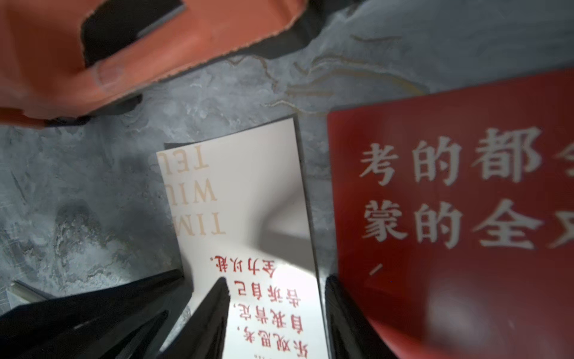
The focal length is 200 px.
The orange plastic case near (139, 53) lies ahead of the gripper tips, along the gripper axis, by 2.3 cm.
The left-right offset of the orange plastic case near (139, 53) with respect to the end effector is 5.3 cm to the left.
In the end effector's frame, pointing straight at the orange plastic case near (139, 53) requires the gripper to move up.
